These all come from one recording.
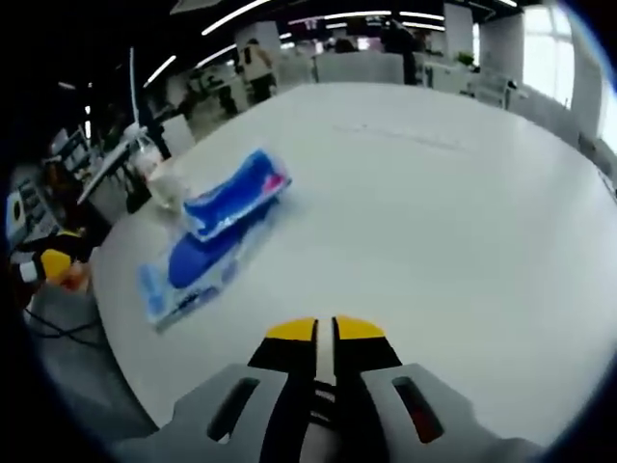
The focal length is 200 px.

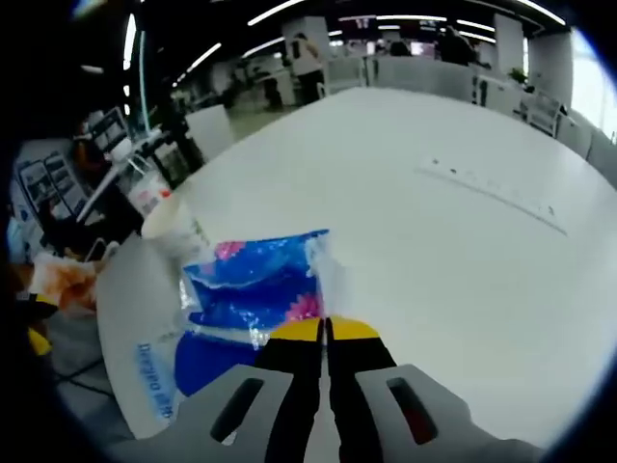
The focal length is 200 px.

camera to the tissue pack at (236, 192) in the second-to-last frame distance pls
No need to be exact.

The estimated depth of the tissue pack at (236, 192) in the second-to-last frame from the camera is 9 in.

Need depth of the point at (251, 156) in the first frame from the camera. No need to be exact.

The point at (251, 156) in the first frame sits 9 in from the camera.

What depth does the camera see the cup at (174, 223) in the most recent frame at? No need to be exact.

From the lens, the cup at (174, 223) in the most recent frame is about 7 in away.

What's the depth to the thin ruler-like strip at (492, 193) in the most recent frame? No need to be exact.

The thin ruler-like strip at (492, 193) in the most recent frame lies at roughly 8 in from the camera.

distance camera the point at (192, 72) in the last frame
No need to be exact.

In camera coordinates, the point at (192, 72) in the last frame has a depth of 119 in.

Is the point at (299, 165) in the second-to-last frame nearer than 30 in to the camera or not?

yes

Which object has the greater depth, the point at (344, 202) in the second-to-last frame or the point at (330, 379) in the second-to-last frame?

Between the point at (344, 202) in the second-to-last frame and the point at (330, 379) in the second-to-last frame, the one lying at greater depth is the point at (344, 202) in the second-to-last frame.

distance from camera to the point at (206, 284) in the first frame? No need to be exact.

The picture puts the point at (206, 284) in the first frame at a depth of 7 in.

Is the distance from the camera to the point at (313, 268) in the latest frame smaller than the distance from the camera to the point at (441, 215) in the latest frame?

yes

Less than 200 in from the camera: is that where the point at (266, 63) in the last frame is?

yes

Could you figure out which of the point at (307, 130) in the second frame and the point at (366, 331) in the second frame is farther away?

Comparing the point at (366, 331) in the second frame and the point at (307, 130) in the second frame, the more distant object is the point at (307, 130) in the second frame.

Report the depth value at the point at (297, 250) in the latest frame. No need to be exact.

The depth at the point at (297, 250) in the latest frame is 6 in.

